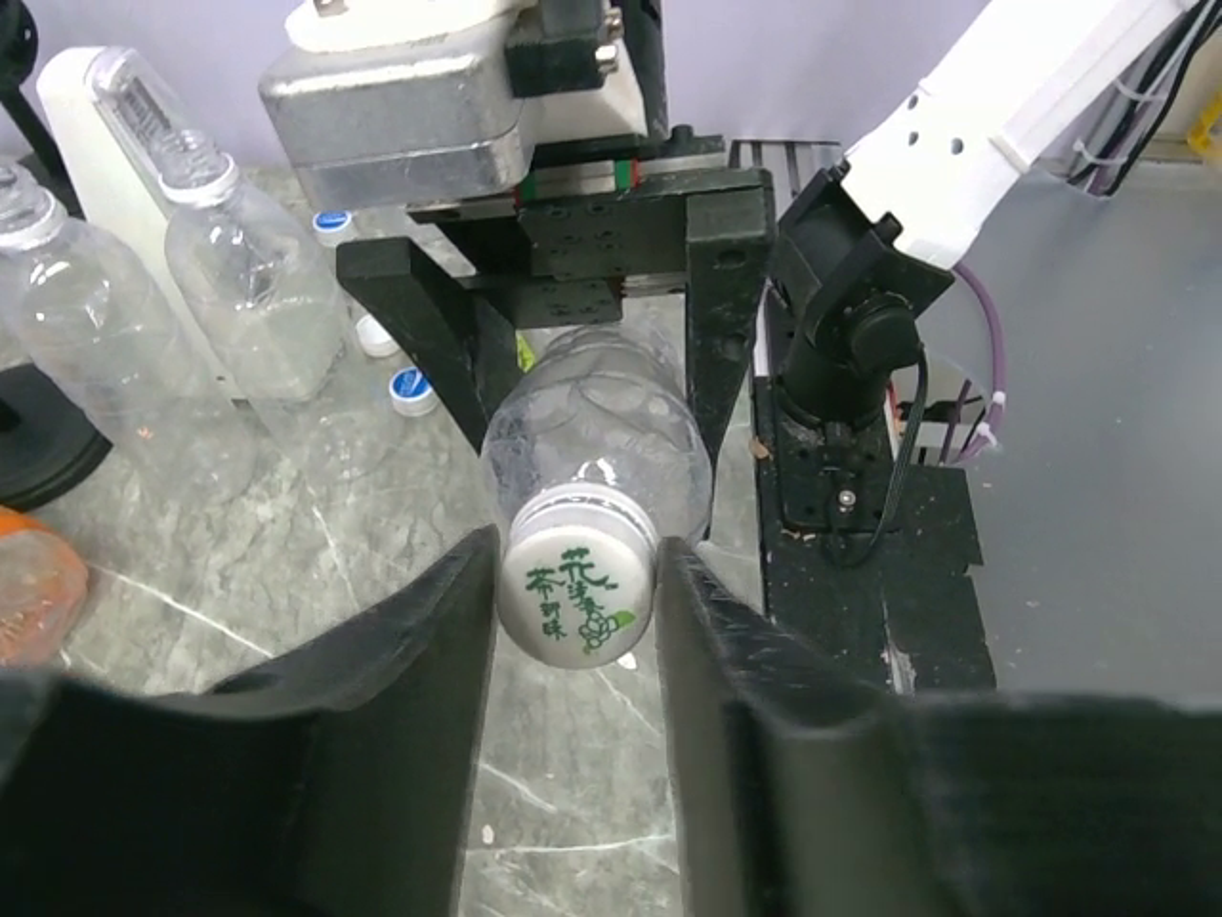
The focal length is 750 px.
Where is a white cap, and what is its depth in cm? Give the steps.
Position in the image: (575, 587)
Opposite edges: (569, 668), (584, 483)
Size in the image = sqrt((584 - 569)^2 + (668 - 483)^2) = 186 px
True size: about 3.5 cm
Distance = focal length * true size / size in the image = 750 * 3.5 / 186 = 14.1 cm
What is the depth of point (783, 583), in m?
0.415
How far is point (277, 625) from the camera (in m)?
0.404
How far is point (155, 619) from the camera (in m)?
0.405
